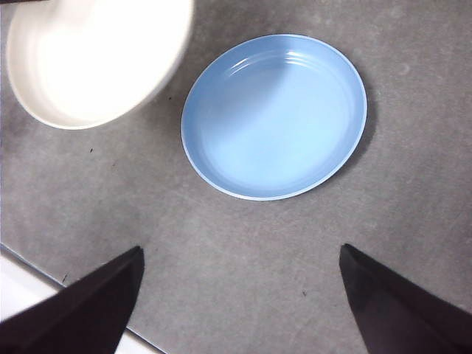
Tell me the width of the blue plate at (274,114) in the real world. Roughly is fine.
0.20 m
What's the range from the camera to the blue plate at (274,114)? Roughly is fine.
About 0.38 m from the camera.
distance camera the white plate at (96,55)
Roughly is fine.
Depth: 0.35 m.
